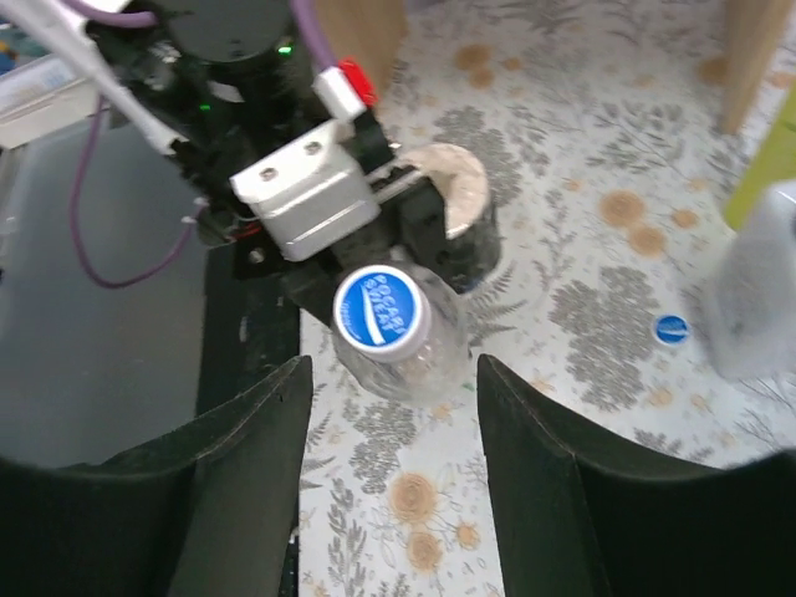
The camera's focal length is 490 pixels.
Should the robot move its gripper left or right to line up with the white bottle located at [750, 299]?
right

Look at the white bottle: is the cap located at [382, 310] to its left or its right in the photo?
left

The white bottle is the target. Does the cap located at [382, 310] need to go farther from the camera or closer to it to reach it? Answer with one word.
farther

